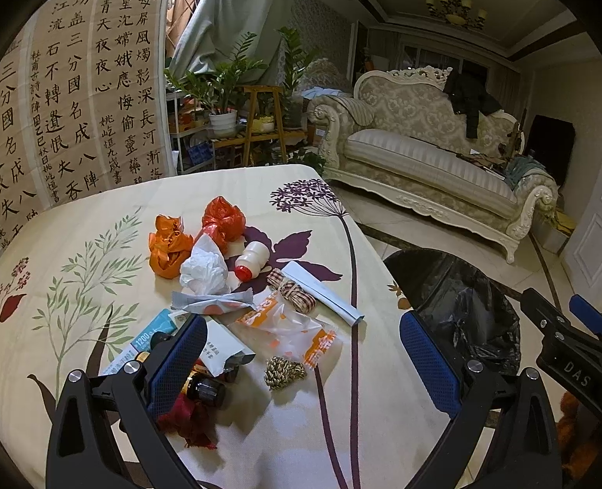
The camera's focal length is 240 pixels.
Input: How far does the camera sit from the point at (x=363, y=194)?
(1) 0.37 m
(2) 3.71 m
(3) 1.72 m
(4) 0.80 m
Output: 3
Input: How far off is the point at (x=322, y=123) from whoever took this picture?
(1) 1.53 m
(2) 3.09 m
(3) 0.37 m
(4) 0.75 m
Output: 1
Input: Say how far the point at (x=262, y=210) is from the point at (x=301, y=291).
(1) 0.16 m
(2) 0.08 m
Output: 1
Input: is the point at (x=342, y=70) more distant from the lens than the point at (x=472, y=341)
(1) No
(2) Yes
Output: 2
